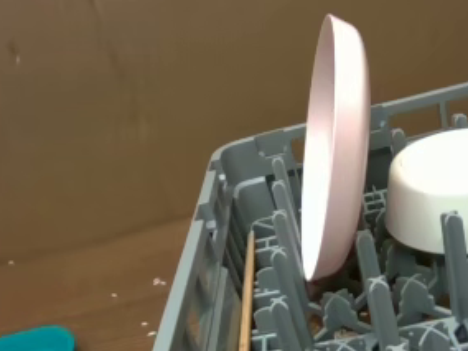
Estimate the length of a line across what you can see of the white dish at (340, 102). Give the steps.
Real span ≈ 15.6 cm
Opposite edges: (325, 275), (347, 23)
Apparent span = √((347 - 325)² + (275 - 23)²) = 253 px
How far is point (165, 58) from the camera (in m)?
0.57
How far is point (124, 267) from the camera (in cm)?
57.5
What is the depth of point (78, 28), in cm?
55.4
